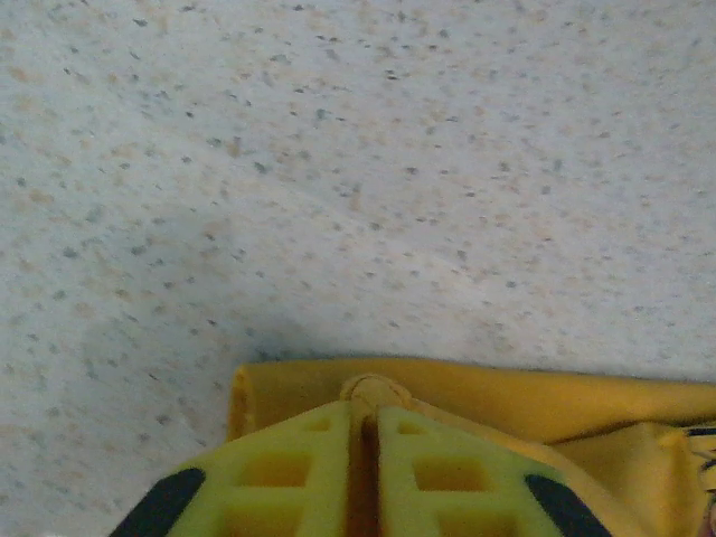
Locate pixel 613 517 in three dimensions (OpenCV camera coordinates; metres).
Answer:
(0.101, 0.098, 0.169)

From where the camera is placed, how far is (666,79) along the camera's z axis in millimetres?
194

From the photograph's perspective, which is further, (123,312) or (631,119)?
(631,119)

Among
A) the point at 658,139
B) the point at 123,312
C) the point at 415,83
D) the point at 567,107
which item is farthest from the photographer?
the point at 658,139

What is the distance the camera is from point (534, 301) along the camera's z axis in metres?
0.173

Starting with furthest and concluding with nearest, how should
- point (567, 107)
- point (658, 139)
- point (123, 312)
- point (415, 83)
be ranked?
point (658, 139) > point (567, 107) > point (415, 83) > point (123, 312)

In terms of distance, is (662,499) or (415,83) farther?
(662,499)

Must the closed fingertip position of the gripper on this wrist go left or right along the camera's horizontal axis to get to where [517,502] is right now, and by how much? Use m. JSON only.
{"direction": "right", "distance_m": 0.020}

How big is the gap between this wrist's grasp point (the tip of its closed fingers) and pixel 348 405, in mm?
10

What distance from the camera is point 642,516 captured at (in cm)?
17.9

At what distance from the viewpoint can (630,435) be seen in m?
0.187

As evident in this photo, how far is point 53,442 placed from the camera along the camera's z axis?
115 mm

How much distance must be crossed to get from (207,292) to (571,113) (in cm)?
15.5

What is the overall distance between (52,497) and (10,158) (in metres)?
0.089

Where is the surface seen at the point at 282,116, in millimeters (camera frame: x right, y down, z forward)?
(-23, -46, 133)

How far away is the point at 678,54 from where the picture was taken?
7.73 inches

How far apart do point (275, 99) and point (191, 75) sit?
24mm

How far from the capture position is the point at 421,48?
0.149m

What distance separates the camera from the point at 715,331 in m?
0.217

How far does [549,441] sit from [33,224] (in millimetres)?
192

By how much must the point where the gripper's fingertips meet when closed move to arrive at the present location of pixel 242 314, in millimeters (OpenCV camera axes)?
(-36, -20, 38)

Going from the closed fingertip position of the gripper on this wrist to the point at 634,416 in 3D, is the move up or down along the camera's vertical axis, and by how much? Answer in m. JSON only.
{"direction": "down", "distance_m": 0.032}

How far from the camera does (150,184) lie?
0.120 metres

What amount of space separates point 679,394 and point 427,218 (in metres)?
0.155

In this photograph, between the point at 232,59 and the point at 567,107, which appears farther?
the point at 567,107

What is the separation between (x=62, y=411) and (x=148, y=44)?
0.334 feet

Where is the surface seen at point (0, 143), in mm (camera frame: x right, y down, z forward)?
(-89, -31, 107)
